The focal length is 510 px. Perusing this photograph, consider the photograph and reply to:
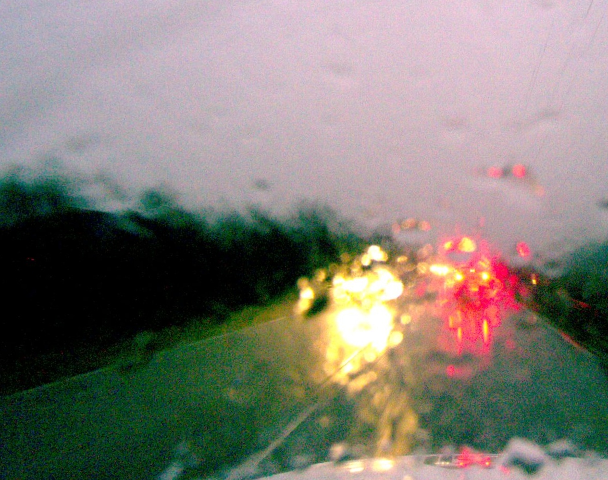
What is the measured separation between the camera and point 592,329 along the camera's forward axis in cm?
981

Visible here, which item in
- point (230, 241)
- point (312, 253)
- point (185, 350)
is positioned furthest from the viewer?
point (312, 253)

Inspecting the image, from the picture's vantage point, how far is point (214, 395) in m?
6.67

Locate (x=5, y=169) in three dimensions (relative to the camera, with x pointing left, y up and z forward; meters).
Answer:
(8.05, 1.93, 17.81)

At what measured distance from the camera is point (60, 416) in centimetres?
625

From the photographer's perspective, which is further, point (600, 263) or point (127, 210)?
point (127, 210)

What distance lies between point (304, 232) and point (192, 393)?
112 ft

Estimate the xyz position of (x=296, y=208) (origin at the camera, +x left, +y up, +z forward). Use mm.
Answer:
(204, 2394, 41261)

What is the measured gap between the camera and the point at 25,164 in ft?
60.6

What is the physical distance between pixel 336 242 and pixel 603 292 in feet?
103

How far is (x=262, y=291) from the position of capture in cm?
2680

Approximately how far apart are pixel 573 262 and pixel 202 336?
1036 cm

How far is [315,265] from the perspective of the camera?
38.1 m

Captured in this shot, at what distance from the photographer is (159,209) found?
20.0 m

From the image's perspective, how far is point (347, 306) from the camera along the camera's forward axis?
23.0m

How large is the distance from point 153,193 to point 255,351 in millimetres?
10997

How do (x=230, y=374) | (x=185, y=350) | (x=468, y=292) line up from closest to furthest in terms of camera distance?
(x=230, y=374) → (x=185, y=350) → (x=468, y=292)

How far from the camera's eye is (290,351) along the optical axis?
980 centimetres

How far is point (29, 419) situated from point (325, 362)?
3.73 m

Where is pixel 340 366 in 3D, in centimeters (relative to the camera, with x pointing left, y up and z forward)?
(-60, -196, 809)

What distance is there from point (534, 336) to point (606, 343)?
1293cm

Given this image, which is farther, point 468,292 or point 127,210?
point 127,210

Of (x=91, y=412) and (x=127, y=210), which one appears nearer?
(x=91, y=412)
